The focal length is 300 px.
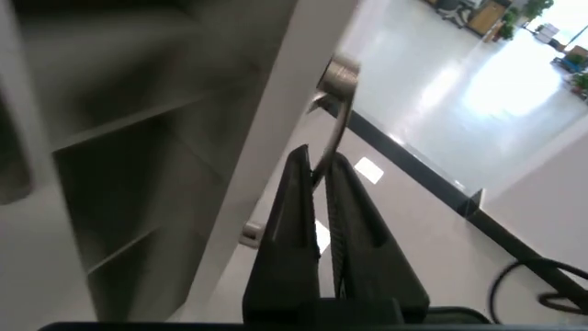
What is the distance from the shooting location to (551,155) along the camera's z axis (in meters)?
1.182

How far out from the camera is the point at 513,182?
1.291 meters

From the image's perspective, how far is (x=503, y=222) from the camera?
4.447 feet

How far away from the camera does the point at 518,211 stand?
130.2 cm

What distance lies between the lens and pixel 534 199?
4.118 feet

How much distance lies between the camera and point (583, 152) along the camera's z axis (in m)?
1.094

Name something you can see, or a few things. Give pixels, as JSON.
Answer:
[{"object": "cabinet door handle", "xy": [339, 117]}, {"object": "floor", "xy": [459, 101]}]

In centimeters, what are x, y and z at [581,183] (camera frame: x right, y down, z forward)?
(107.0, 4.8, 110.5)

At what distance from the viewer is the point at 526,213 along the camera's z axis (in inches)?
50.55

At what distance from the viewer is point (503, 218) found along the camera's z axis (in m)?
1.350
